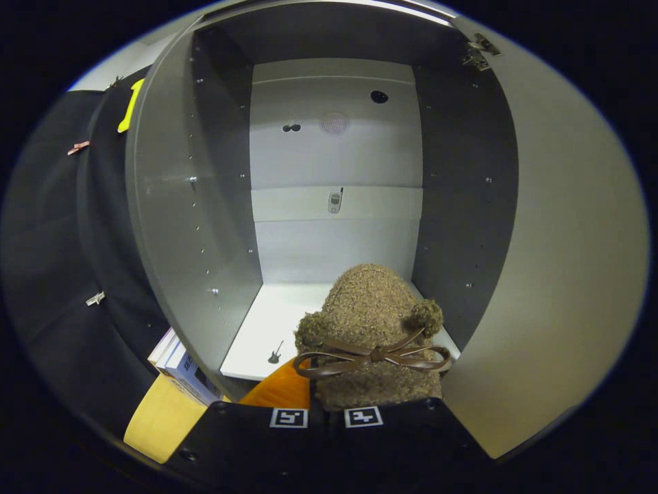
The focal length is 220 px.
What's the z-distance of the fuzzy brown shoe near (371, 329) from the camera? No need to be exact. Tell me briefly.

12 cm from the camera.

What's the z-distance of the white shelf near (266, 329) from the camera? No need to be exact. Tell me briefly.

33 cm from the camera.

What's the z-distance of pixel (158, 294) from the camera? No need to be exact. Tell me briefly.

16 cm from the camera.

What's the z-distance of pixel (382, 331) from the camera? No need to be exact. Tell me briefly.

12 cm from the camera.

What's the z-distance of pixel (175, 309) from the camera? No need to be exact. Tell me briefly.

18 cm from the camera.

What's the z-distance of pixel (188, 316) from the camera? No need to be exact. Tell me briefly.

20 cm from the camera.

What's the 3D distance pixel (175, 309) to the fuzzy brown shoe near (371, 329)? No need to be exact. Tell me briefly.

I get 19 cm.

